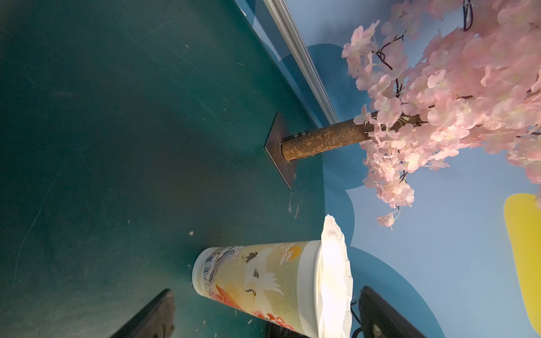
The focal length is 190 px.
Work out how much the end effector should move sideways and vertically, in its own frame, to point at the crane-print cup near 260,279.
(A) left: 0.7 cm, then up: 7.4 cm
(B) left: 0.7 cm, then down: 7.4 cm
B

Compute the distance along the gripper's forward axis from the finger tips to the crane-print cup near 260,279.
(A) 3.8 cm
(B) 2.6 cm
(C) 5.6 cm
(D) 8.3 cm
C

